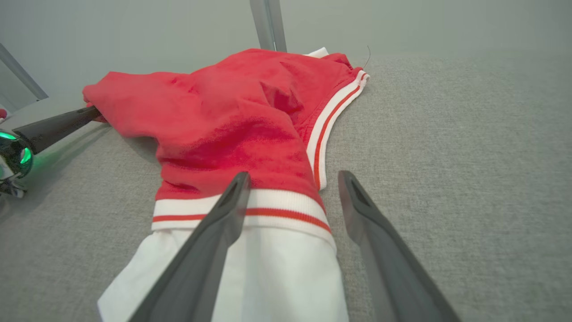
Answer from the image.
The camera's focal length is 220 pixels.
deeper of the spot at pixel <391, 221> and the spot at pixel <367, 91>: the spot at pixel <367, 91>
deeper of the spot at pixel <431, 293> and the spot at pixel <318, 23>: the spot at pixel <318, 23>
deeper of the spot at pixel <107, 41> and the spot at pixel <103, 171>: the spot at pixel <107, 41>
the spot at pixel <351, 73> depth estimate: 226 millimetres
